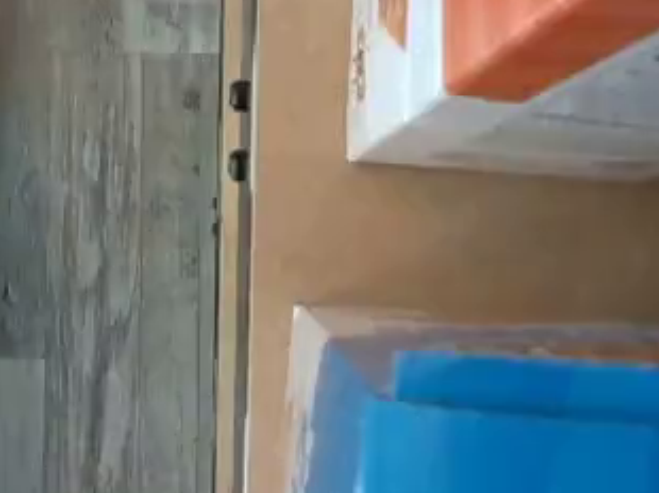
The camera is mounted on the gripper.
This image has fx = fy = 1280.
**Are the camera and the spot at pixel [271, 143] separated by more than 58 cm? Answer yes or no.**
no

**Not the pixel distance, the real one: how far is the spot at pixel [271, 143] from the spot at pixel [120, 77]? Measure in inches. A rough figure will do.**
29 in

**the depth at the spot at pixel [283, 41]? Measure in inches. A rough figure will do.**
12 in

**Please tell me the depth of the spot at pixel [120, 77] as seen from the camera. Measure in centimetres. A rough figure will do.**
102 cm

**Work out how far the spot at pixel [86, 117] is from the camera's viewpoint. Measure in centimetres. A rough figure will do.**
101 cm

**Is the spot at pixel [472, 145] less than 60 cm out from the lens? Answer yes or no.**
yes

